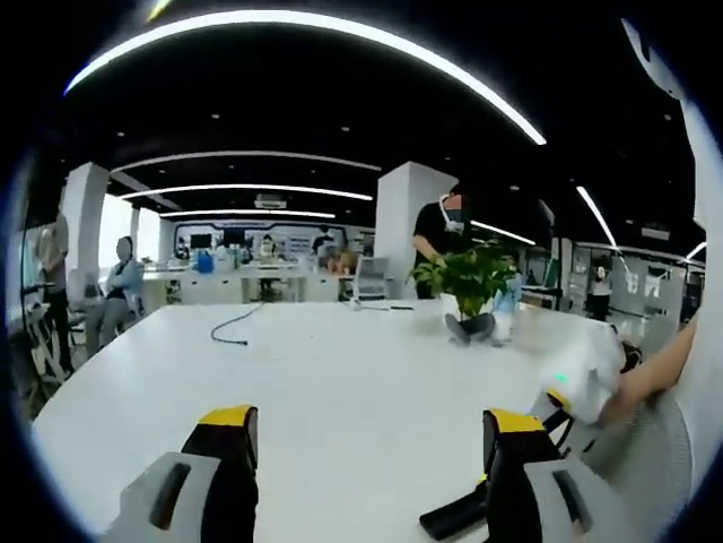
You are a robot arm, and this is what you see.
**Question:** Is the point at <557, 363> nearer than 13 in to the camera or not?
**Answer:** no

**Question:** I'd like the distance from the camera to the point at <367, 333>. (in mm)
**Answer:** Roughly 766 mm.

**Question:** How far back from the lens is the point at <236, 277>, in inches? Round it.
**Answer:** I'd say 93 in.

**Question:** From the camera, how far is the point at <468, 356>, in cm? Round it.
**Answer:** Around 59 cm.

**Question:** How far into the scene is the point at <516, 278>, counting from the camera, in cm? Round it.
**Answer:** It's about 72 cm away.

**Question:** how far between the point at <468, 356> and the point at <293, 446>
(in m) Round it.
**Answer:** Roughly 0.49 m in a straight line.

